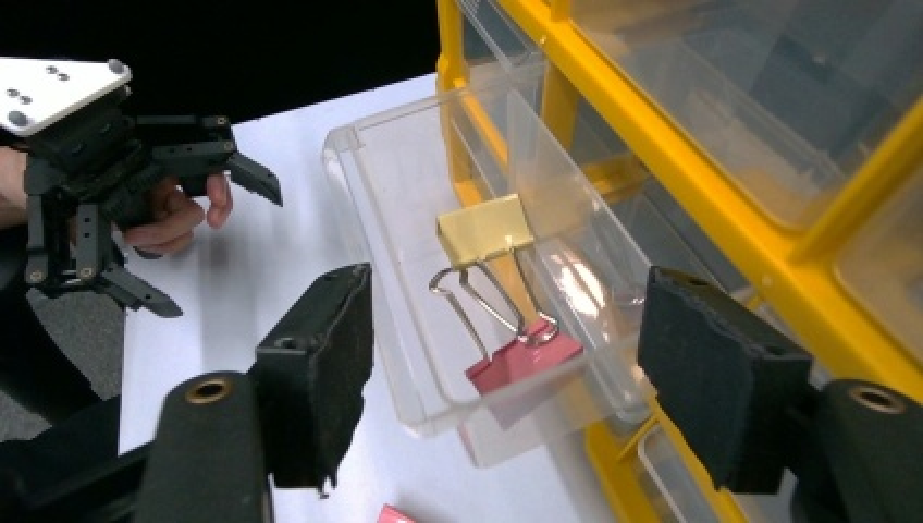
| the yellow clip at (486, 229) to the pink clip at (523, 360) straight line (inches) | 2.6 |
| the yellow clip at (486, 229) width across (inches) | 1.0 |
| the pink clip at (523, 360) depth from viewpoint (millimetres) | 189 |
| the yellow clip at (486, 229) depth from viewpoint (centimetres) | 22.3 |
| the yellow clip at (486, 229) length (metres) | 0.042 |
